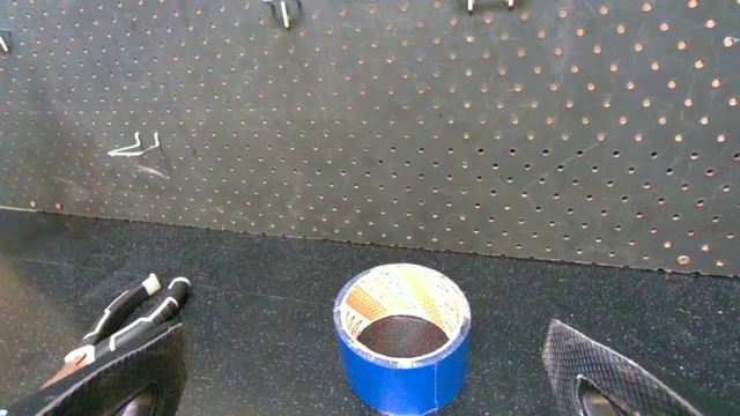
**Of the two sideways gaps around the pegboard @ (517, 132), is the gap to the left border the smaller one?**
No.

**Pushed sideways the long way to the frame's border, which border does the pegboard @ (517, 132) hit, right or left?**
Left.

